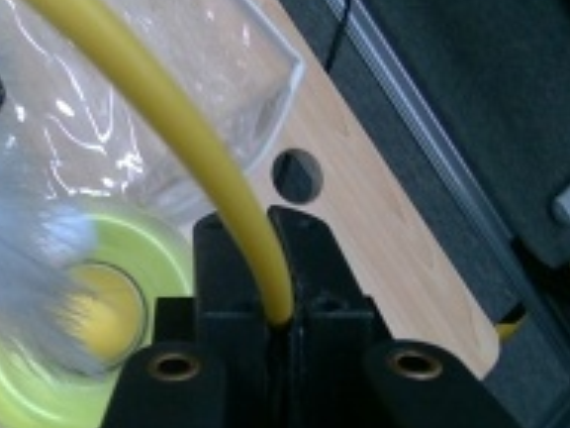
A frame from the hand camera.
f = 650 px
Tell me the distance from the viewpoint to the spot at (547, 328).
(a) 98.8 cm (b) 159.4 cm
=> (b) 159.4 cm
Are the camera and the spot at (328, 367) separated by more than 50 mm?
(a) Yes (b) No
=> (a) Yes
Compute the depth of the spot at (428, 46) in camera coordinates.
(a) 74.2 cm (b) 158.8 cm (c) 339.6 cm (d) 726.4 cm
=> (b) 158.8 cm
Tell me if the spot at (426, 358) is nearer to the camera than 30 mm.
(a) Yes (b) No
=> (b) No
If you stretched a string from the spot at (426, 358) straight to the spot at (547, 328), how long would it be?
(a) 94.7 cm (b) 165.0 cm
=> (b) 165.0 cm
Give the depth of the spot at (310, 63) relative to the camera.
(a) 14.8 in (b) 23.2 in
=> (b) 23.2 in
